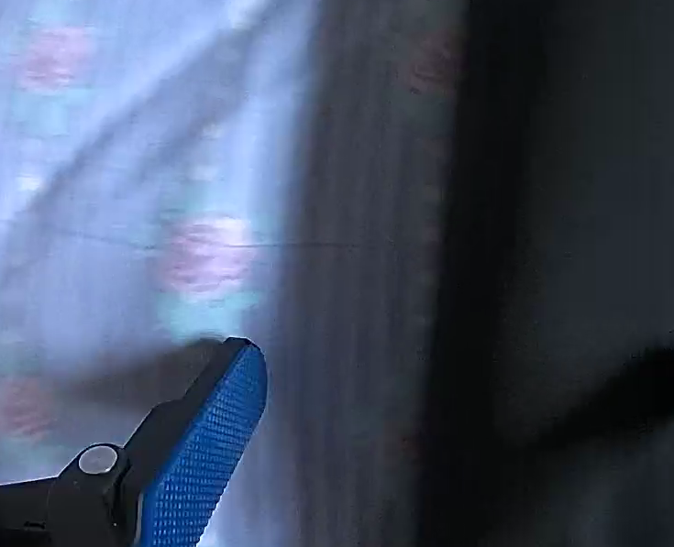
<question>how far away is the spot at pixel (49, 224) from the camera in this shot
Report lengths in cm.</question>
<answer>12.6 cm.</answer>
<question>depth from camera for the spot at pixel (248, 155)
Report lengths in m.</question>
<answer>0.123 m.</answer>
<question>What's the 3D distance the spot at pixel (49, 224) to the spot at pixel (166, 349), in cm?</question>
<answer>4.2 cm.</answer>
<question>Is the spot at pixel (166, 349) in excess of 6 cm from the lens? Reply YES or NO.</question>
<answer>YES.</answer>
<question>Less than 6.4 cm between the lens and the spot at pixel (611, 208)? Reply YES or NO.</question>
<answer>NO.</answer>
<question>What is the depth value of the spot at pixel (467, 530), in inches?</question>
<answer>4.2 in.</answer>
